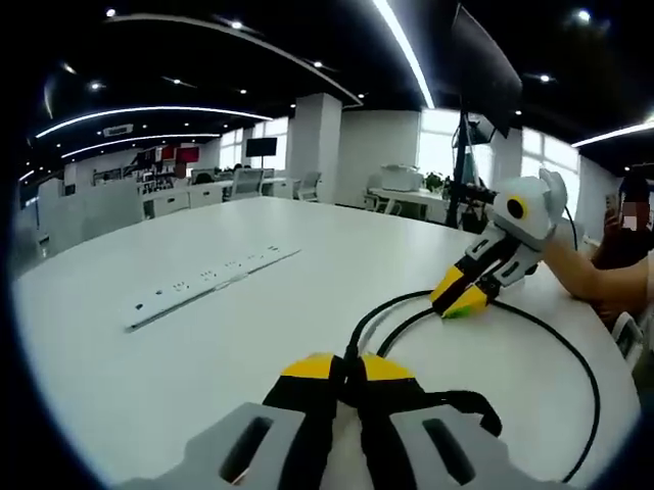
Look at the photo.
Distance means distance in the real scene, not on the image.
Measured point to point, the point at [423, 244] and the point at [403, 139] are 14.7 feet apart.
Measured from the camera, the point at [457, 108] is 10.5 feet away.
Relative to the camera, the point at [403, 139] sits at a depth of 13.3 feet.
